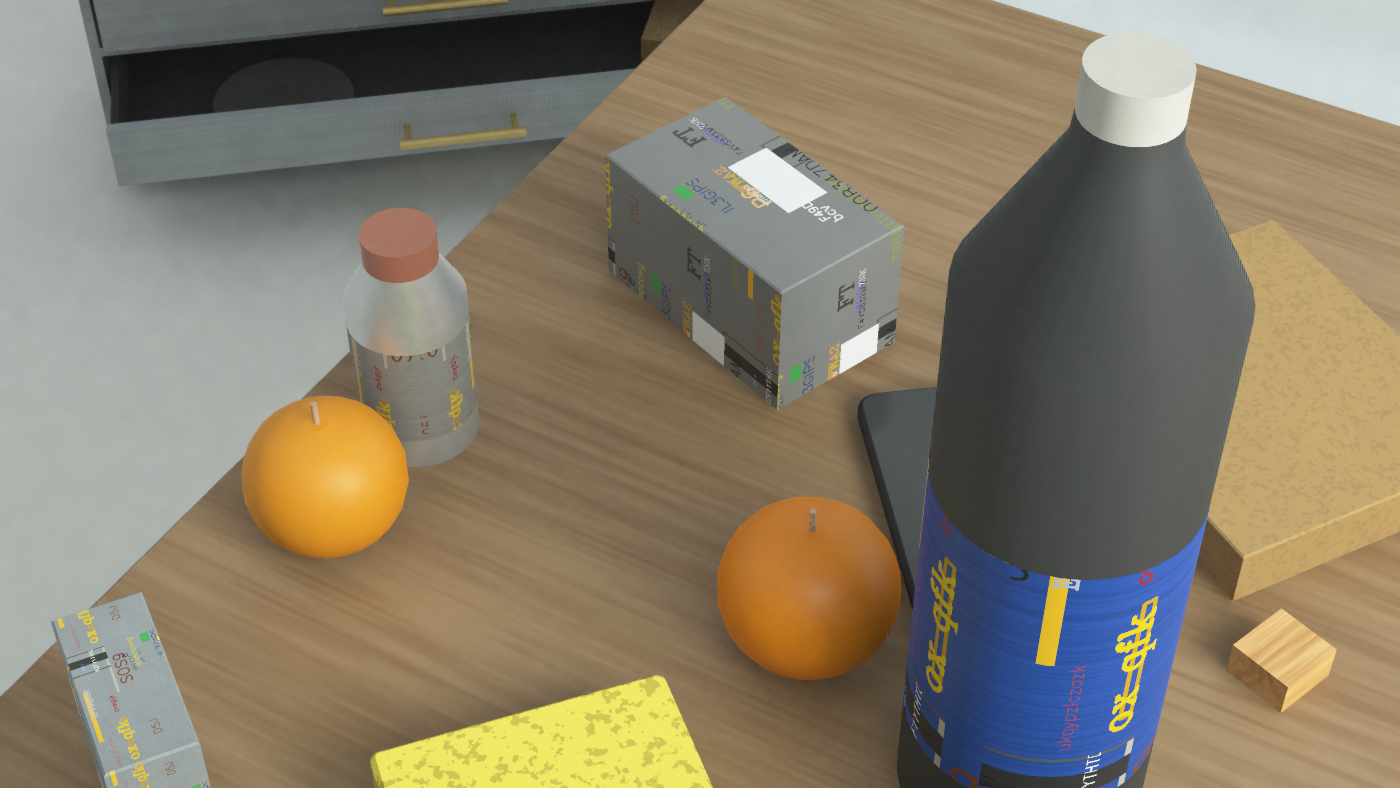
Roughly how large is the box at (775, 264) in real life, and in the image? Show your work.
Real size ≈ 14.1 cm
Opposite edges: (630, 143), (879, 350)
Apparent size = √((879 - 630)² + (350 - 143)²) = 324 px
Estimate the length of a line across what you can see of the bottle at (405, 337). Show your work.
Real size ≈ 4.8 cm
Opposite edges: (349, 344), (470, 329)
Apparent size = √((470 - 349)² + (344 - 329)²) = 122 px
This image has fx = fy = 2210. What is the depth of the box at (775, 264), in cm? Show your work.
Depth = focal length · real size / apparent size = 2210 · 14.1 / 324 = 96.2 cm
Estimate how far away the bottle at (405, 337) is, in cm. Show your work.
Depth = focal length · real size / apparent size = 2210 · 4.8 / 122 = 87.0 cm
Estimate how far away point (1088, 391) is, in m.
0.609
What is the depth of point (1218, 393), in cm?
62.6
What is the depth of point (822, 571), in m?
0.791
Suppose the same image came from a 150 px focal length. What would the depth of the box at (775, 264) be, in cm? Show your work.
Depth = focal length · real size / apparent size = 150 · 14.1 / 324 = 6.5 cm
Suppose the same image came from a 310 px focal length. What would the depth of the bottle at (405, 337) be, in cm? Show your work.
Depth = focal length · real size / apparent size = 310 · 4.8 / 122 = 12.2 cm
